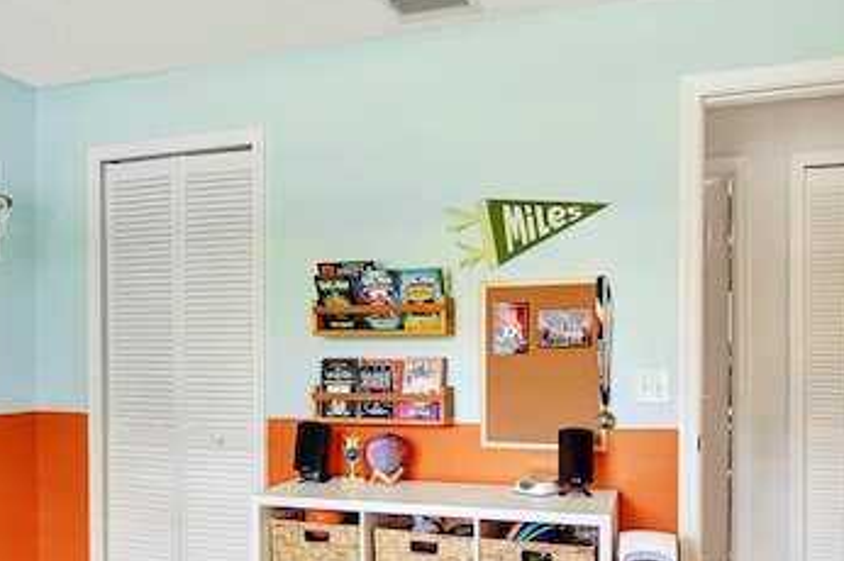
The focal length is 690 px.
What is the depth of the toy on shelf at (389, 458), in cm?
249.4
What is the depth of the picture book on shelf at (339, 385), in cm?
264.3
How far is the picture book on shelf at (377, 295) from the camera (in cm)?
258.6
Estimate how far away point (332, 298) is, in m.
2.623
